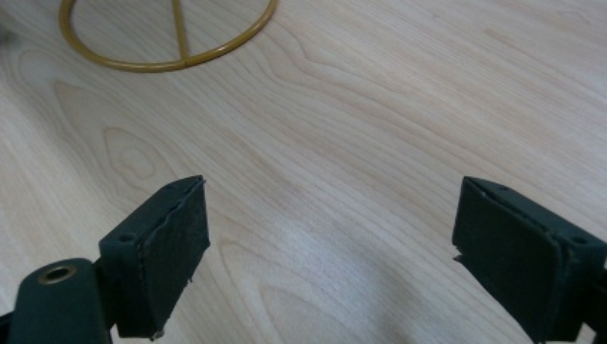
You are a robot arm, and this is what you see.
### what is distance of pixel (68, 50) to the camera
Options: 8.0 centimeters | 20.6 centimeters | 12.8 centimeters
20.6 centimeters

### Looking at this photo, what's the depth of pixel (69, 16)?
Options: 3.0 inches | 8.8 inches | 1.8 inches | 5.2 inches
8.8 inches

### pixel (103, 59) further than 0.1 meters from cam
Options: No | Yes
Yes

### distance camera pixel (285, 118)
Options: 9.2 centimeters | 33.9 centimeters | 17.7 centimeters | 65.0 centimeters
17.7 centimeters

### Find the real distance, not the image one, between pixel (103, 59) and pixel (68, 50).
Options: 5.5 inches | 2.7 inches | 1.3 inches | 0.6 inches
1.3 inches

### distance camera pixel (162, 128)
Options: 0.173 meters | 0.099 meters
0.173 meters

